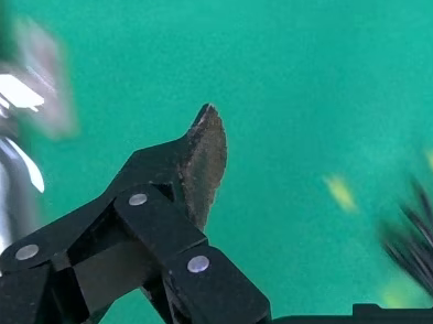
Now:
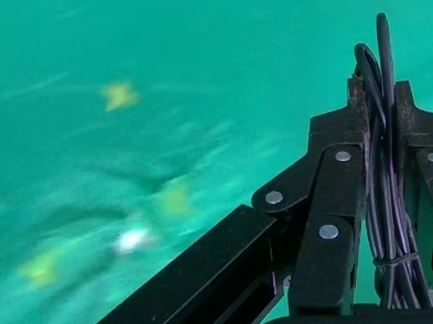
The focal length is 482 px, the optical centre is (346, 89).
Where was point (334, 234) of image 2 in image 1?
on the gripper
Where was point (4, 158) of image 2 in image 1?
[359, 200]
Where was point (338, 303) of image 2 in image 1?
on the gripper
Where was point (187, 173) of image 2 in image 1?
out of view
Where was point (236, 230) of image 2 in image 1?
on the gripper
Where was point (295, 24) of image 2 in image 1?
out of view
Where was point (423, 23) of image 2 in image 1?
out of view
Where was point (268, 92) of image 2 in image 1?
out of view
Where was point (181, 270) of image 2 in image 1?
on the gripper
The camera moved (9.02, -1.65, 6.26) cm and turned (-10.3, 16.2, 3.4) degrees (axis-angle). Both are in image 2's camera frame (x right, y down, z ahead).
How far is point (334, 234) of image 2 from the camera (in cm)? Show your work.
Same point in image 1: it moves with the camera, so can't triangulate
Depth by eye ~ 8.6 cm
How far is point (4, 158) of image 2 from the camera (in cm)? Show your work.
Same point in image 1: (359, 200)
Lens distortion: small
With the camera's turn undone = (359, 200) rotated by (10.3, -16.2, -3.4) degrees = (225, 116)
Parallax in x = 225 - 4 = 221 px
Pixels from centre = 225 - 346 = -121 px
Depth = (focal length * move right - pixels from centre * move ahead) / parallax = (482 * 9.02 - (-121) * 6.26) / 221 = (4347.64 - (-757.46)) / 221 = 5105.1 / 221 = 23.1 cm
